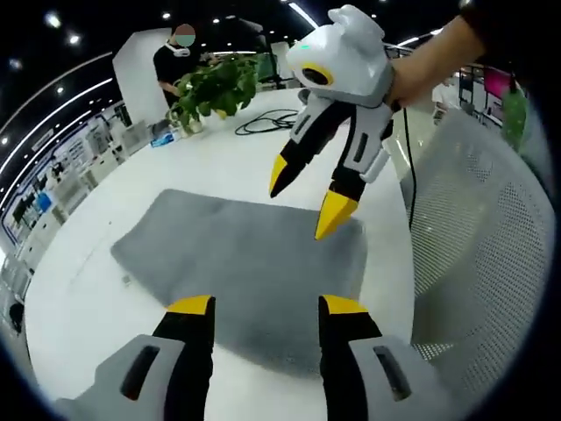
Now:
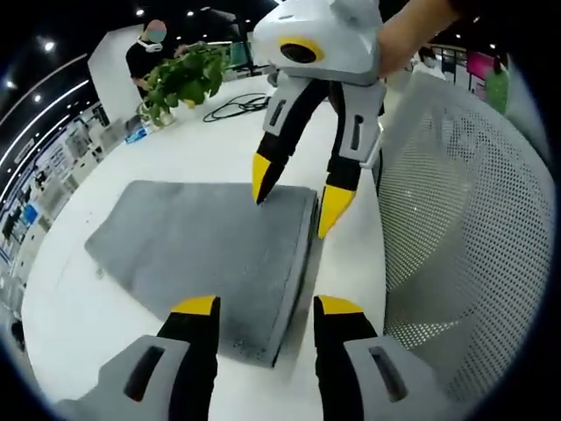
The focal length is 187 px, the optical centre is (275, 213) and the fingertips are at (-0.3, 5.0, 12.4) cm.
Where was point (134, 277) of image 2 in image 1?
[172, 290]
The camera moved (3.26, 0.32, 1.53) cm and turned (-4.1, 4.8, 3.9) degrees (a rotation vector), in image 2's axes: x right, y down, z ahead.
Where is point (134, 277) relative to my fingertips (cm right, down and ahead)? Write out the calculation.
Same point in image 1: (172, 290)
Lens distortion: too large to triangulate
Depth by eye ~ 16.6 cm
Right of the camera ~ -16.9 cm
Down from the camera ~ 7.7 cm
From the fingertips = (right, down, depth) - fingertips = (-16.9, 7.7, 16.6) - (-0.3, 5.0, 12.4) = (-16.6, 2.7, 4.2) cm
Between the fingers? no
